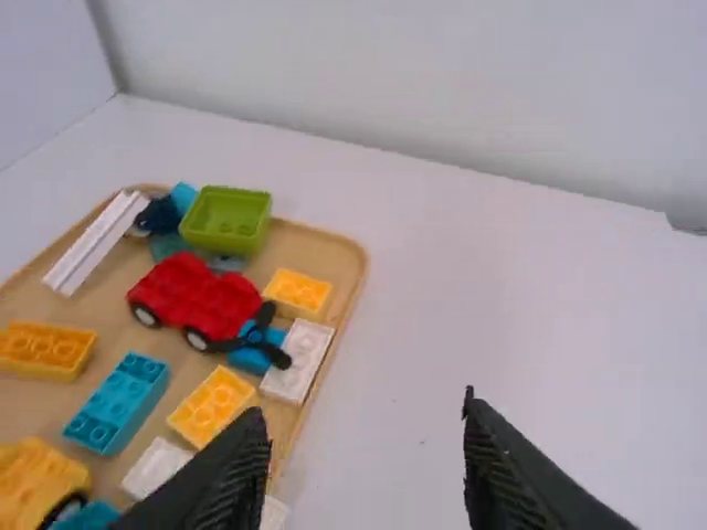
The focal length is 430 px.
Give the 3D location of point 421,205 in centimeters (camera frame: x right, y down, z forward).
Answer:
(6.4, -6.9, 47.1)

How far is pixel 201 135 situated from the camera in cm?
53.6

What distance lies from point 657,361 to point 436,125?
0.343 meters

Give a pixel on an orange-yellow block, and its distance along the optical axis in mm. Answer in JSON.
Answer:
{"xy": [48, 349], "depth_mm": 295}

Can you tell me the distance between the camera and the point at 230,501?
0.229 ft

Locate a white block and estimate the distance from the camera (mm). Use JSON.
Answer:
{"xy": [296, 360], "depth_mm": 313}

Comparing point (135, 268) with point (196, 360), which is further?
point (135, 268)

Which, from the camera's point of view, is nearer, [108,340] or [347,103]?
[108,340]

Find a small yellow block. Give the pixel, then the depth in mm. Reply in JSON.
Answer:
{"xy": [296, 292], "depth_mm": 343}

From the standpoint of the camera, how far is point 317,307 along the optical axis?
1.103 feet

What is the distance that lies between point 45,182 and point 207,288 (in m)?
0.264

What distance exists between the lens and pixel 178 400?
29.8cm

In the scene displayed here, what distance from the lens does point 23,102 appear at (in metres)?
0.467

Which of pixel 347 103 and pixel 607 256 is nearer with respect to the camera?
pixel 607 256

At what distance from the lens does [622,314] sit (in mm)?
386

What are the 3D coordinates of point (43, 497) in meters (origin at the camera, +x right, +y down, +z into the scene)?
(-0.172, 0.123, 0.231)

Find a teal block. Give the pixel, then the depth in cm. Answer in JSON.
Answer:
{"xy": [117, 403], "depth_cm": 27.1}

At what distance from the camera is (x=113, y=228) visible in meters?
0.344

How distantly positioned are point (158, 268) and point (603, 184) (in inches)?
19.66

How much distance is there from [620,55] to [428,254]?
27.7 centimetres

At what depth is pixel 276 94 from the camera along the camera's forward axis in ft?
1.826
